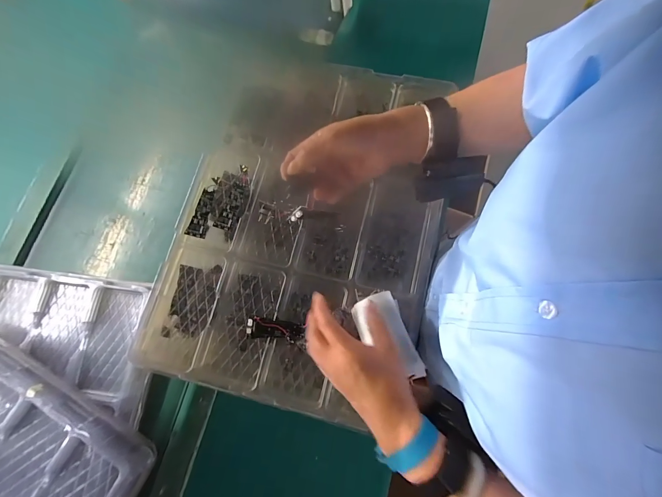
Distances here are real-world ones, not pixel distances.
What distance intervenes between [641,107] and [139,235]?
69.4 cm

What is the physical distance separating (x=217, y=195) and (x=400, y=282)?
0.33m

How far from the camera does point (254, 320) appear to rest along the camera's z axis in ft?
1.52

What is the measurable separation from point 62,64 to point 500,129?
2.672ft

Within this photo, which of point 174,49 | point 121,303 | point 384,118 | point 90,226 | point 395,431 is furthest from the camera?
point 90,226

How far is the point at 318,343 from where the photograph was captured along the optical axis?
13.18 inches

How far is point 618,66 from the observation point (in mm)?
195

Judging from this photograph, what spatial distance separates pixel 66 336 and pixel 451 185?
647 mm

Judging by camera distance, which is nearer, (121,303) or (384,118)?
(384,118)

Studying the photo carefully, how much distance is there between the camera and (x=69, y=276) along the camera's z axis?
550mm

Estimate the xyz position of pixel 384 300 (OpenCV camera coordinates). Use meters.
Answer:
(0.072, 0.069, 0.418)

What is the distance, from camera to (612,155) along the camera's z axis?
0.18m

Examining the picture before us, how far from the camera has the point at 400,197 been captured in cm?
49.5

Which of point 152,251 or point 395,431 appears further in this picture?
point 152,251

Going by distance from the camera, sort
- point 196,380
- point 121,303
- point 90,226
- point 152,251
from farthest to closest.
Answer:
point 90,226
point 152,251
point 121,303
point 196,380

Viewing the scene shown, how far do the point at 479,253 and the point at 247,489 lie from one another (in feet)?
2.49

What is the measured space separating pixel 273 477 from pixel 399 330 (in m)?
0.59

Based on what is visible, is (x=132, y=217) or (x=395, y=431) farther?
(x=132, y=217)

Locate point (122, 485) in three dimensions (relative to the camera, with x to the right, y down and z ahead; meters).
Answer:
(-0.279, 0.318, 0.421)

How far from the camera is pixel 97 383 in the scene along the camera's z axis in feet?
1.68

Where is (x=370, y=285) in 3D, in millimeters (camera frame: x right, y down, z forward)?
(62, 58, 491)

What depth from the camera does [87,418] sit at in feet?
1.49

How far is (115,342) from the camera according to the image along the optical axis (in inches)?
20.95
